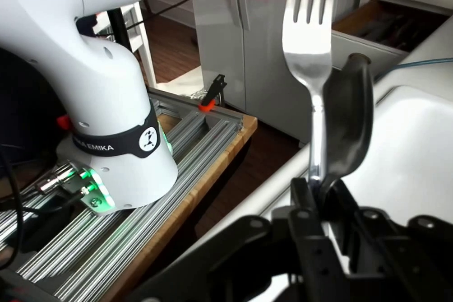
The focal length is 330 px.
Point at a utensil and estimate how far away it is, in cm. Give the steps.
Position in the image: (349, 84)
Opposite edges: (326, 128), (371, 131)
Size in pixels = sqrt((371 - 326)**2 + (131 - 128)**2) = 45 px
Actual size ~ 2.1 cm
Distance from the camera = focal length * actual size / size in pixels = 330 * 2.1 / 45 = 15.4 cm
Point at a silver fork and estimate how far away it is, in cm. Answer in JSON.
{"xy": [305, 32], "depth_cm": 17.3}
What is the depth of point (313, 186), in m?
0.160
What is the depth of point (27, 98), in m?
0.562
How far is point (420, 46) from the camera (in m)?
0.851
